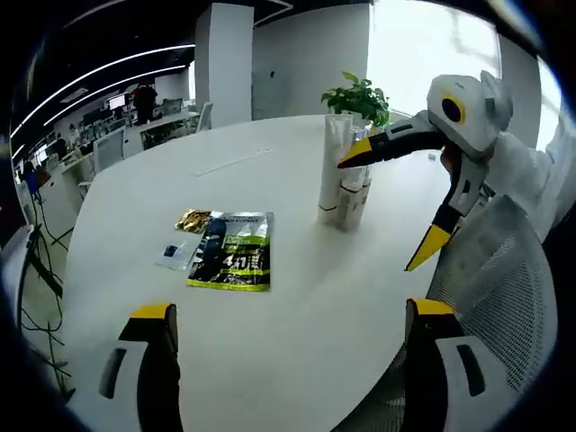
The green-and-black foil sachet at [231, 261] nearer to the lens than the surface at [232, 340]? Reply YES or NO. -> NO.
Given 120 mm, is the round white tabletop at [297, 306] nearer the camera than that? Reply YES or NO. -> NO.
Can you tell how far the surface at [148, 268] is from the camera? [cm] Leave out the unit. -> 23.2
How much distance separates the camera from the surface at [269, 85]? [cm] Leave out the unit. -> 282.3
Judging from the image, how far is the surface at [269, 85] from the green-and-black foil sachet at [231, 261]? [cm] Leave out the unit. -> 353.4
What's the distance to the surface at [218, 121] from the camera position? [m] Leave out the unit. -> 2.505
